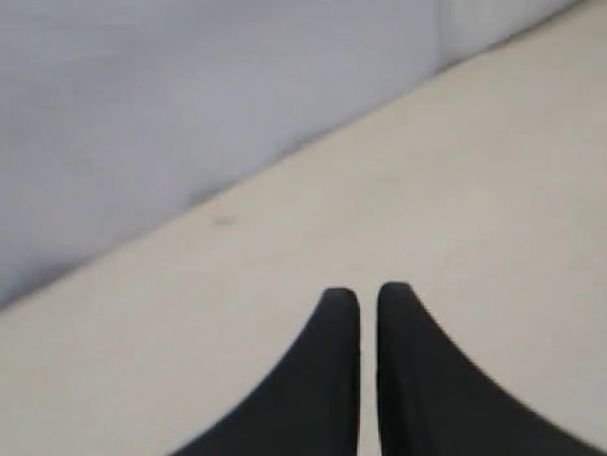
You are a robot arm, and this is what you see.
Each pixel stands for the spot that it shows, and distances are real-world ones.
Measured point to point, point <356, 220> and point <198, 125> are 0.111 meters apart.
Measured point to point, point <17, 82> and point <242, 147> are 0.136 meters apart.
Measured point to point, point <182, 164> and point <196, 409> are 0.145 meters apart.
